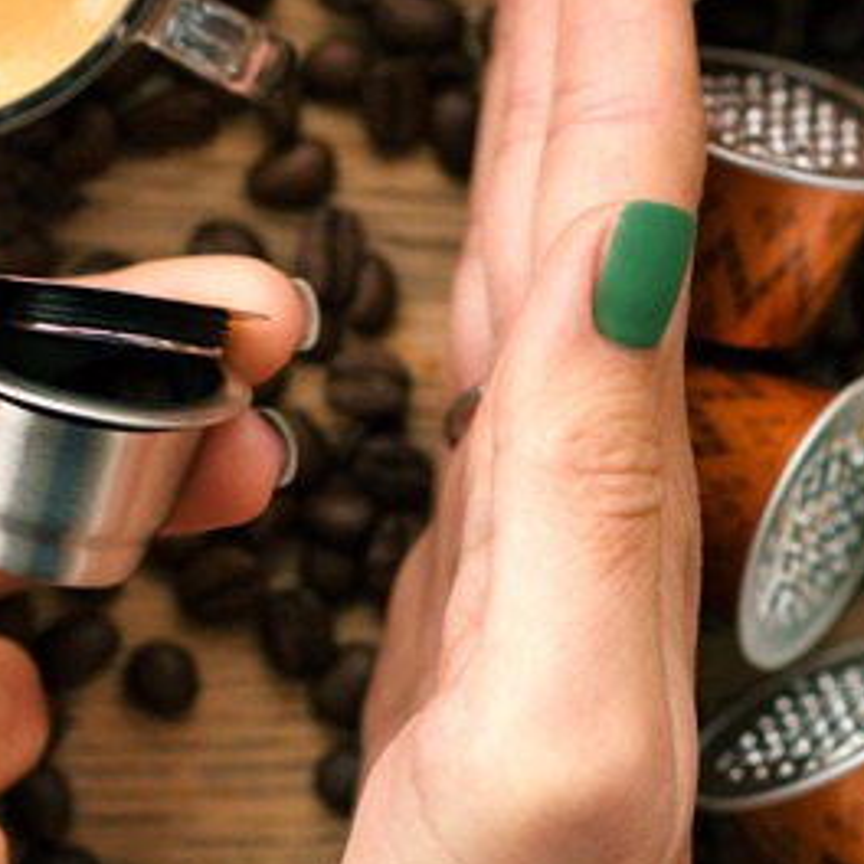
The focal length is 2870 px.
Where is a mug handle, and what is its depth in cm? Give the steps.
Pixel: (214, 40)
Edge pixels: (148, 8), (286, 76)
Size in the image = sqrt((286 - 148)**2 + (76 - 8)**2) = 154 px
True size ~ 1.7 cm
Distance from the camera = focal length * true size / size in the image = 2870 * 1.7 / 154 = 31.7 cm
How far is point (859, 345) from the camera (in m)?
0.356
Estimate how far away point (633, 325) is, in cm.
26.4
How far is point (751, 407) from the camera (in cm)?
33.0
